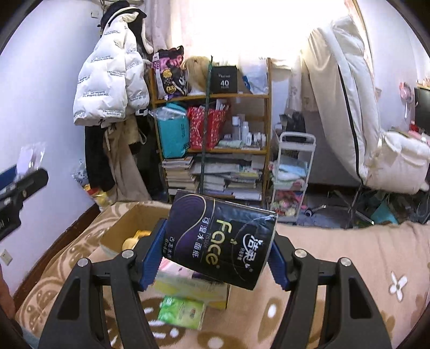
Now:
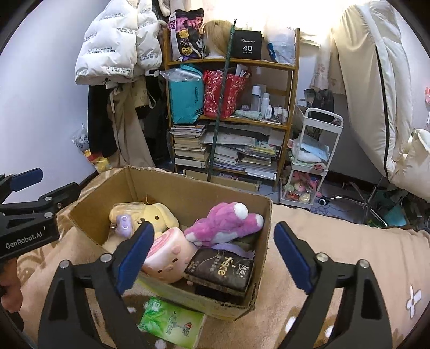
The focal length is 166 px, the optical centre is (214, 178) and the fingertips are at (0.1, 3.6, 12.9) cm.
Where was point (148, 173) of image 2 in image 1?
[154, 208]
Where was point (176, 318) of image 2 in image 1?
[184, 307]
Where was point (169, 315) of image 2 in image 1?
[179, 305]
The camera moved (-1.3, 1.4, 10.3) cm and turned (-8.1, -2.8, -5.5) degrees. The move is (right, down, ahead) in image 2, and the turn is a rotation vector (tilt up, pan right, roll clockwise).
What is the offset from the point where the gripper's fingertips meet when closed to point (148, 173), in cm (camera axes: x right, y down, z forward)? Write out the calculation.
In image 1: (154, 208)
Lens distortion: too large to triangulate
Depth by eye ≈ 25.2 cm
Right of the camera ≈ -10.6 cm
Down from the camera ≈ -0.8 cm
From the fingertips = (right, down, depth) − fingertips = (-10.6, -0.8, 25.2) − (0.1, 3.6, 12.9) = (-10.7, -4.4, 12.3) cm
Between the fingers? no
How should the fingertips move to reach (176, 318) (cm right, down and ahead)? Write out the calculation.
In image 1: (184, 307)
Lens distortion: significant, but it mostly cancels in the depth
With the camera's turn undone = (184, 307) rotated by (8.1, 2.8, 5.5) degrees = (185, 269)
Disparity in y = 269 − 318 = -49 px
Pixels from centre = 269 − 178 = 91 px
Depth = (focal length × move down − pixels from centre × move ahead) / disparity = (166 × 1.4 − 91 × 10.3) / (-49) = (232.4 − 937.3) / (-49) = -704.9 / (-49) = 14.4 cm
Right of the camera ≈ -4.6 cm
Down from the camera ≈ 17.1 cm
From the fingertips = (right, down, depth) − fingertips = (-4.6, 17.1, 14.4) − (0.1, 3.6, 12.9) = (-4.7, 13.5, 1.5) cm
Between the fingers? no
